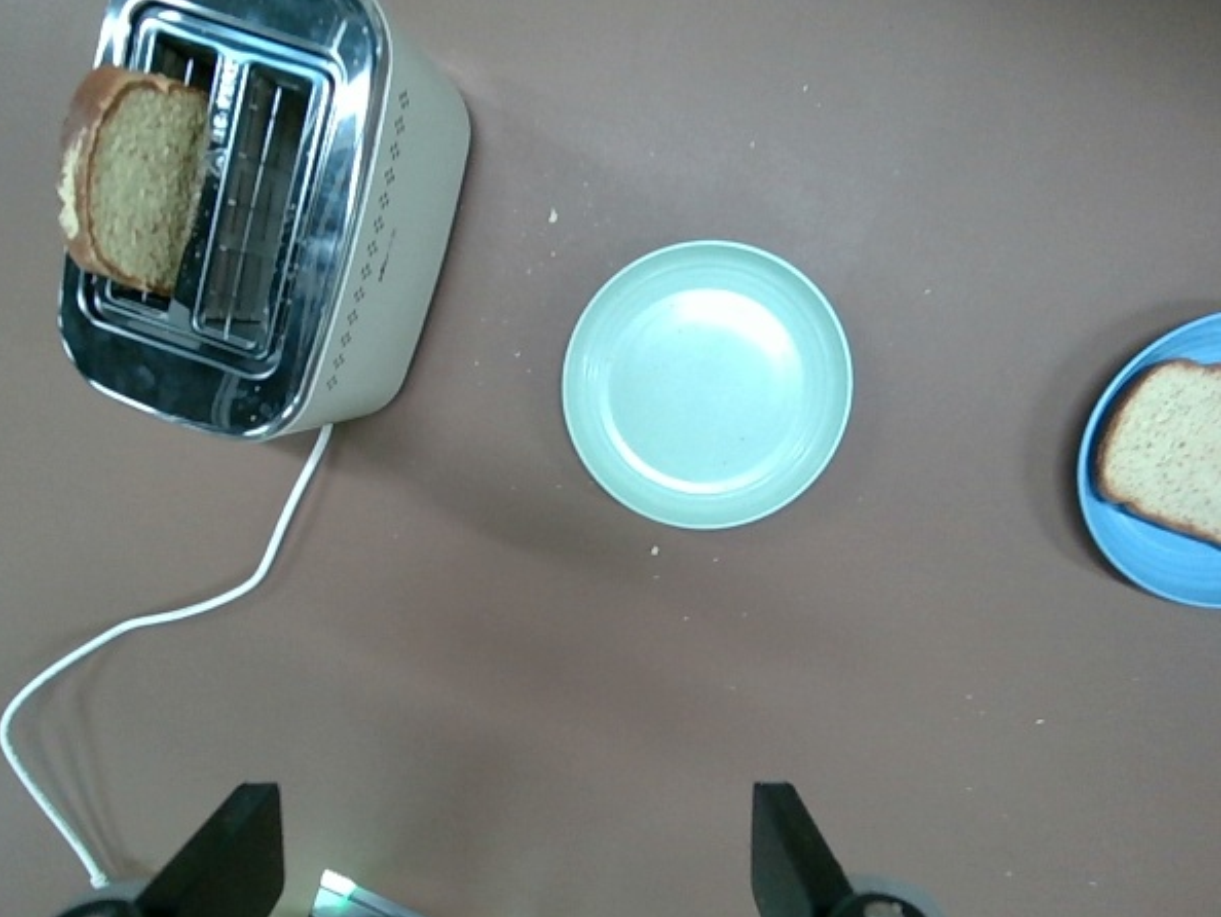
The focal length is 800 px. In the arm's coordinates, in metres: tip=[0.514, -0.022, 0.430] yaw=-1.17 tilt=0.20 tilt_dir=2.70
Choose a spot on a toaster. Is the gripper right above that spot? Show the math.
Toaster: pixel (257, 202)
Spot straight below the gripper: (643, 453)
Error right in the image ≈ -0.202 m
Error up in the image ≈ 0.163 m
Image right, in the arm's axes = (cos(yaw), sin(yaw)) = (cos(-1.17), sin(-1.17)) = (0.390, -0.921)
Image up, in the arm's axes = (-sin(yaw), cos(yaw)) = (0.921, 0.390)
Move = error right * image right + error up * image up = -0.202 * (0.390, -0.921) + 0.163 * (0.921, 0.390) = (0.071, 0.250) m
Target = tip + move = (0.514, -0.022) + (0.071, 0.250) = (0.585, 0.228) m
Distance to move = sqrt(0.071^2 + 0.250^2) = 0.260 m
Lined up (within 0.02 m)? 0.260 >= 0.02, so no
